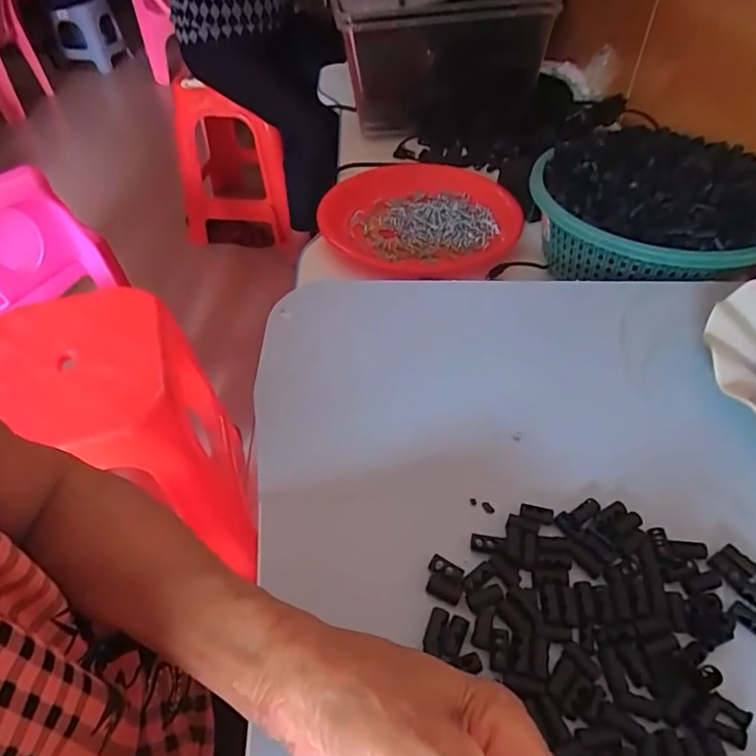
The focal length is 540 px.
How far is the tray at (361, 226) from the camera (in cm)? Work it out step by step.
Edge pixels: (316, 218), (524, 218)
Actual span ~ 24.3 cm
Apparent span = 524 - 316 = 208 px
Depth = focal length * actual span / apparent span = 540 * 24.3 / 208 = 63.1 cm
